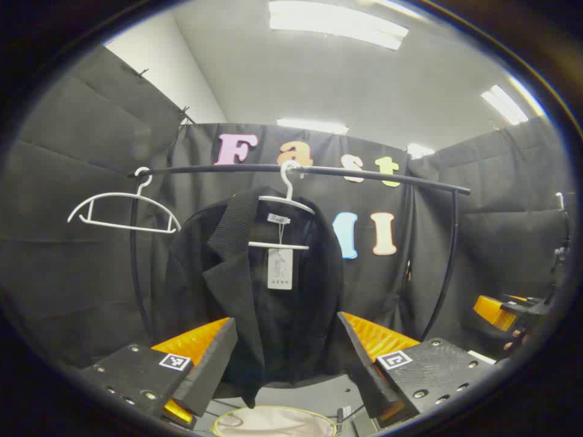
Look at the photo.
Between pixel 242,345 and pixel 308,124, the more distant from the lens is pixel 308,124.
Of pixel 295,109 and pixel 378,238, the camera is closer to pixel 378,238.
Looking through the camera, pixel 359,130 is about 2.65m away.
